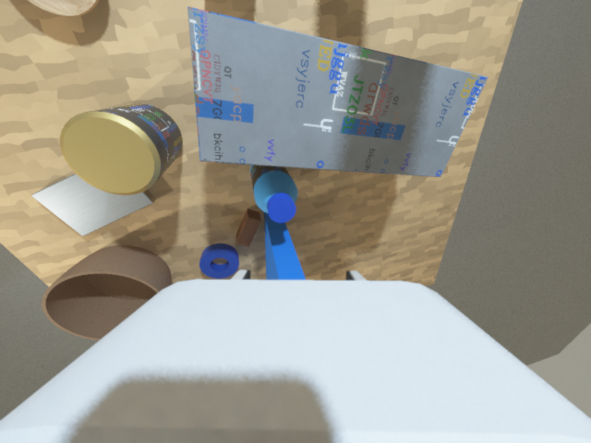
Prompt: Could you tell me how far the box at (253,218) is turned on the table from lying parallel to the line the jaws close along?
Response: 63°

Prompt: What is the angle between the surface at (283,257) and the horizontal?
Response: 90°

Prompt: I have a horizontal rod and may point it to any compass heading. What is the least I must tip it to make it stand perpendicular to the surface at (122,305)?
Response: 14°

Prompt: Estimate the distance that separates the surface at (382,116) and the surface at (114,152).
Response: 0.24 metres

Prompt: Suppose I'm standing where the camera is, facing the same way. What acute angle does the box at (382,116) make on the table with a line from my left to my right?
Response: 8°

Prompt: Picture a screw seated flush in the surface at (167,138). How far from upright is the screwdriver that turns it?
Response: 90°

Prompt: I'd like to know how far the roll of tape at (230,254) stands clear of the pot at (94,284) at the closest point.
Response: 0.05 metres

